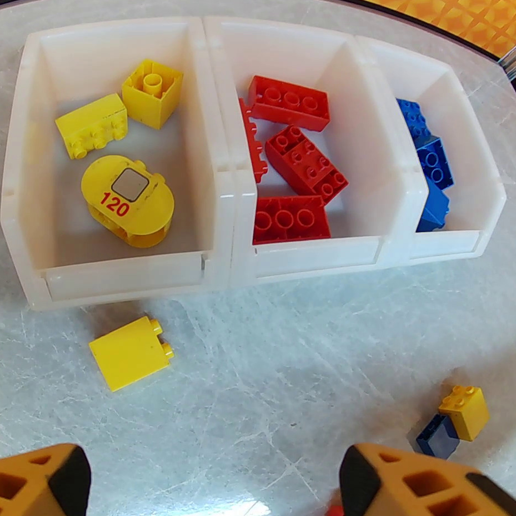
From the viewpoint of this photo, the loose yellow brick is 208 mm away.
The breadth of the loose yellow brick is about 40 mm.
